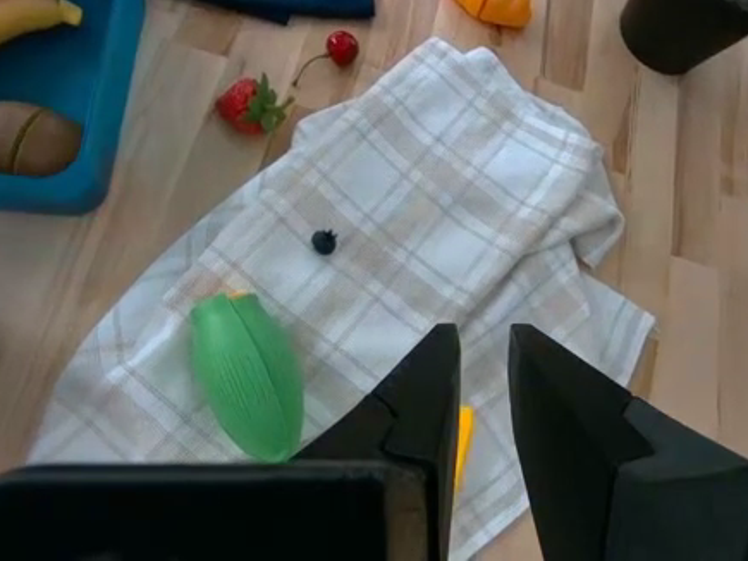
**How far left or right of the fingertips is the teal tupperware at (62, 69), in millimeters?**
About 249 mm to the left, I think.

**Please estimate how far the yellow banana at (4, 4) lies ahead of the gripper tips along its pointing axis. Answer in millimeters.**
250 mm forward.

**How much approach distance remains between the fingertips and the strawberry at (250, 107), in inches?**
Around 10.4 in forward.

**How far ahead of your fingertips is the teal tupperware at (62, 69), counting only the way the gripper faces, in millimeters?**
Roughly 268 mm.

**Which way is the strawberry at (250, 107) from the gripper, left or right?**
I'd say left.

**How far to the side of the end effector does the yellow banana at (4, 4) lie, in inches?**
It's 10.4 in to the left.

